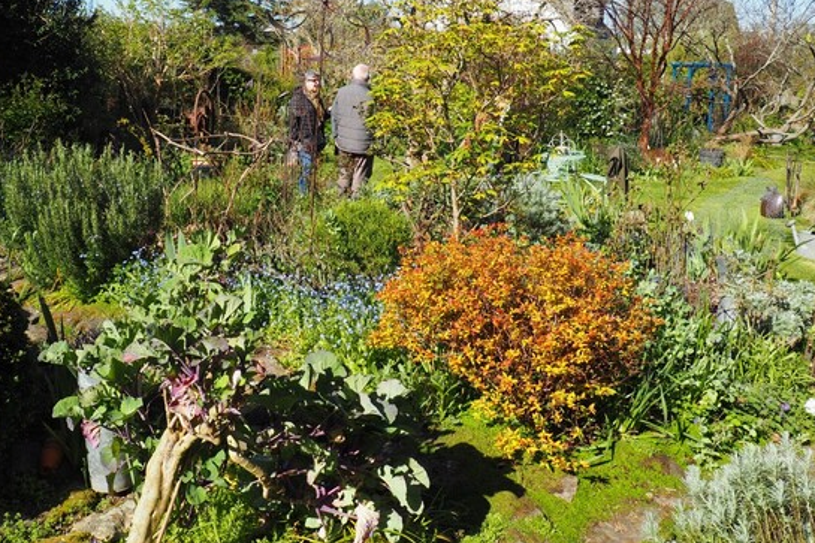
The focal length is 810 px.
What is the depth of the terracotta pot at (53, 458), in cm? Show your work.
Edges: (51, 438), (51, 472)
Physical size ≈ 15.9 cm
Size in the image = 472 - 438 = 34 px
Distance from the camera = focal length · physical size / size in the image = 810 · 15.9 / 34 = 378.8 cm
